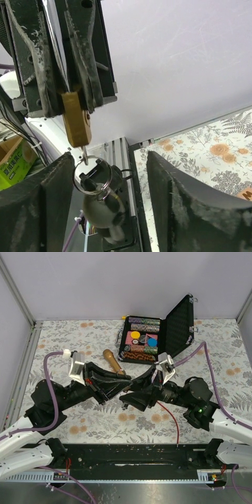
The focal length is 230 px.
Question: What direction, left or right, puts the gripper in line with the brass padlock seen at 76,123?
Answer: left

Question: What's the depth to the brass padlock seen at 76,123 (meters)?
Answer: about 0.103 metres

